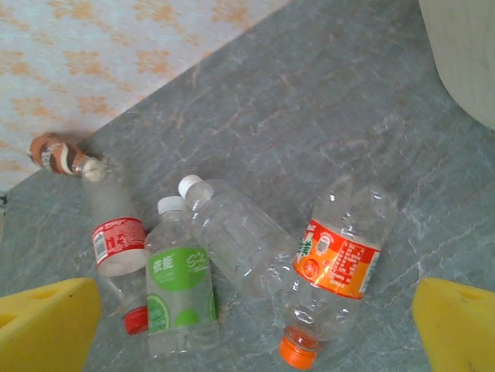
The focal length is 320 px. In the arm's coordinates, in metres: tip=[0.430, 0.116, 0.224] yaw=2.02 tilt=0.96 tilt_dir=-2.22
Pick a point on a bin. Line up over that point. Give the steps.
Bin: at (473, 44)
Where the gripper would land: (396, 293)
Offset right in the picture ≈ 0.078 m
Offset up in the picture ≈ 0.122 m
Picture right, in the arm's axes = (cos(yaw), sin(yaw)) = (cos(2.02), sin(2.02)) = (-0.434, 0.901)
Picture up, in the arm's axes = (-sin(yaw), cos(yaw)) = (-0.901, -0.434)
Move = offset right × picture right + offset up × picture up = 0.078 × (-0.434, 0.901) + 0.122 × (-0.901, -0.434) = (-0.144, 0.017) m
Target = tip + move = (0.430, 0.116) + (-0.144, 0.017) = (0.286, 0.133) m
Length of the move = √((-0.144)² + 0.017²) = 0.145 m
Lined up before moving (within 0.02 m)? 0.145 ≥ 0.02, so no
